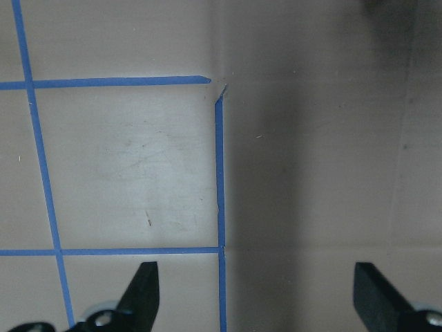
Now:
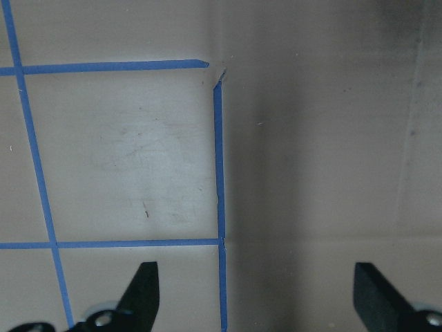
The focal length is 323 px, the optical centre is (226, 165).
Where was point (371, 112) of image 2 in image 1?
[365, 126]
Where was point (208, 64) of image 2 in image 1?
[210, 80]
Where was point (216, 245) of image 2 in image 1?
[216, 254]
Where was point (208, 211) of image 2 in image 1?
[209, 221]
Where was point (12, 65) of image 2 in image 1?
[23, 79]
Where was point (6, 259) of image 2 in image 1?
[12, 265]
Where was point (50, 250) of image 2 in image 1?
[54, 257]
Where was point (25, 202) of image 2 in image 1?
[32, 210]
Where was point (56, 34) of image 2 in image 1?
[66, 50]
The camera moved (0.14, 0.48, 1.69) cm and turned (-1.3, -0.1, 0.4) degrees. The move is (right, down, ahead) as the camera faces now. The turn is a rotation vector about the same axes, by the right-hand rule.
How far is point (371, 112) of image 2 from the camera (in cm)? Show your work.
Same point in image 1: (365, 126)
Lens distortion: small
Without the rotation = (365, 126) rotated by (1.3, 0.1, -0.4) degrees = (366, 118)
Parallax in y = 118 - 112 = 6 px, too small to triangulate
Estimated depth ≈ 39.7 cm
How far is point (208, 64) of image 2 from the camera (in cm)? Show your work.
Same point in image 1: (210, 80)
Lens distortion: small
Without the rotation = (210, 80) rotated by (1.3, 0.1, -0.4) degrees = (210, 72)
Parallax in y = 72 - 64 = 8 px, too small to triangulate
Estimated depth ≈ 38.2 cm
